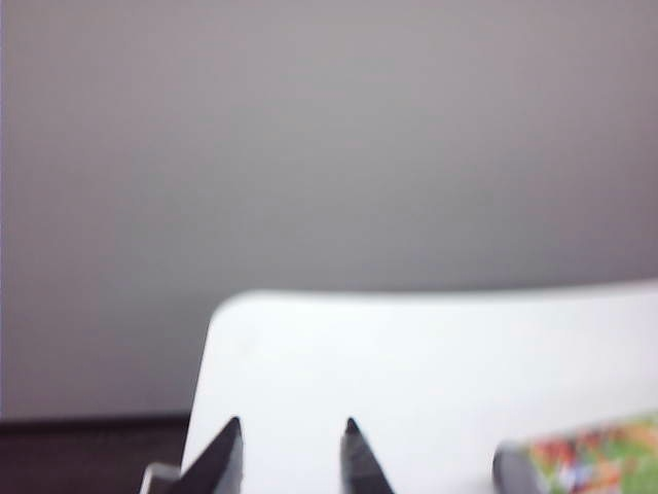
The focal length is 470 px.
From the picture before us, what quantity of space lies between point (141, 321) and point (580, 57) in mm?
922

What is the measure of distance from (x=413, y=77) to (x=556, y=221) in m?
0.408

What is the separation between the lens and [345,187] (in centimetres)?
81.8

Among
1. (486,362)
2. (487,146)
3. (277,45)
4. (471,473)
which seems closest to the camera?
(471,473)

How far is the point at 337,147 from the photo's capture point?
774mm

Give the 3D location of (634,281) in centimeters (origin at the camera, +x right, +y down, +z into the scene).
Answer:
(63.5, 7.1, 100.2)

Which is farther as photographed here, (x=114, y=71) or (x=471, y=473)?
(x=114, y=71)

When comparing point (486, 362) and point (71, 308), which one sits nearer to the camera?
point (486, 362)

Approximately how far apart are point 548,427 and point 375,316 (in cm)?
19.0

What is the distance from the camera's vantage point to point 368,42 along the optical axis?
0.685 metres

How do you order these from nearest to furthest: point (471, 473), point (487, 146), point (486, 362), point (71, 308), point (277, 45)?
point (471, 473)
point (486, 362)
point (277, 45)
point (487, 146)
point (71, 308)

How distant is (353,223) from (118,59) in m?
0.451

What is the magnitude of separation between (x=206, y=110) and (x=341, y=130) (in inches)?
8.41

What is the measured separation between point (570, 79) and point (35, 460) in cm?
143.0

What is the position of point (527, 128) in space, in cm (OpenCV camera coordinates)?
(31.6, -20.0, 78.0)

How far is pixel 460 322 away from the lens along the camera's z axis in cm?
48.9

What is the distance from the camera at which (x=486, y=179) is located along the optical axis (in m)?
0.829

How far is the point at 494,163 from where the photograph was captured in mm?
813

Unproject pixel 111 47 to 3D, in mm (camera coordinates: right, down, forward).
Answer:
(-319, -283, 662)

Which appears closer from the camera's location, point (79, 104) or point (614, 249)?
point (79, 104)

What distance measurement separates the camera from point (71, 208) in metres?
0.799

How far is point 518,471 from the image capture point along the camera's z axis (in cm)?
30.1

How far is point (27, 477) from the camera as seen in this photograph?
1123 millimetres
